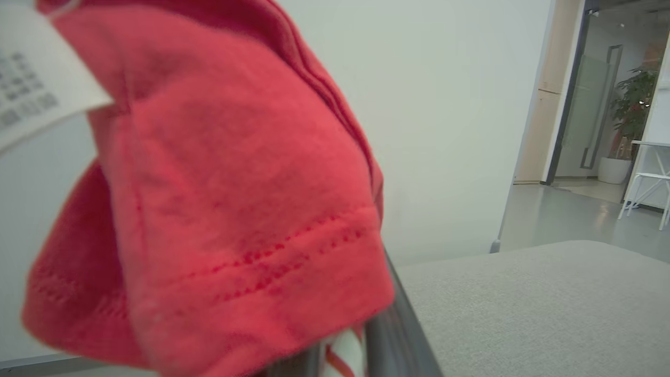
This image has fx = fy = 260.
Could you estimate how far the spot at (445, 311) is from the camera? Answer: Its depth is about 0.404 metres.
closer to camera: the spot at (510, 267) or the spot at (587, 13)? Answer: Closer: the spot at (510, 267)
What's the depth to the spot at (364, 94)? Answer: The spot at (364, 94) sits about 0.695 metres away.
